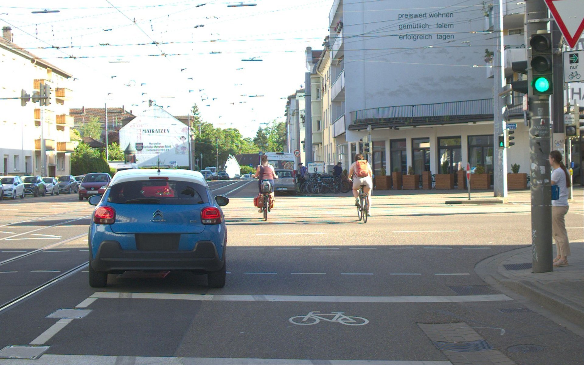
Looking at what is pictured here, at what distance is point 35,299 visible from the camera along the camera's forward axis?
11.8 meters

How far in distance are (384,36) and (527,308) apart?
53.8 meters

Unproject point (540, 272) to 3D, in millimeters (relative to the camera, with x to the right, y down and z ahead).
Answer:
(3478, 1300, 14492)

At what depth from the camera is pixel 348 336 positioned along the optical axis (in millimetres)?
9875

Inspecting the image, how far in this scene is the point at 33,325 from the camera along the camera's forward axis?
10.2 meters

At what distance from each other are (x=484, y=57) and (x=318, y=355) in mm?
57573

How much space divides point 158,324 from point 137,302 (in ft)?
4.91

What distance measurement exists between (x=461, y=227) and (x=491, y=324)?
14.2 metres

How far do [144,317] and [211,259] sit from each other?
1831 mm

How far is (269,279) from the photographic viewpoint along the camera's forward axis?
14.2 metres

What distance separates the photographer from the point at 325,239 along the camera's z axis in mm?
21184

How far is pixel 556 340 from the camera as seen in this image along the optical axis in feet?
31.0

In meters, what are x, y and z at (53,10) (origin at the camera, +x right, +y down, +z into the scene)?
(-13.59, -9.61, 59.75)

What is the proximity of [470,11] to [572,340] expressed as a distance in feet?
187

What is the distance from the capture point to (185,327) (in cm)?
1023

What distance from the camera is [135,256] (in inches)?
479

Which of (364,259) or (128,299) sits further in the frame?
(364,259)

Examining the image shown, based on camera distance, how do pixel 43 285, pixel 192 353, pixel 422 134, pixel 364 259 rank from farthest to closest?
pixel 422 134 → pixel 364 259 → pixel 43 285 → pixel 192 353

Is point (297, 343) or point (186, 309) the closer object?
point (297, 343)

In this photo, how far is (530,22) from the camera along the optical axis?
58579 mm

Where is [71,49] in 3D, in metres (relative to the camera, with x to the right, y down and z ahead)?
(-6.73, -3.95, 32.07)

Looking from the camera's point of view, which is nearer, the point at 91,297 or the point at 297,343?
the point at 297,343

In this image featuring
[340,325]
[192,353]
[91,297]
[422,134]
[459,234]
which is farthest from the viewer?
[422,134]
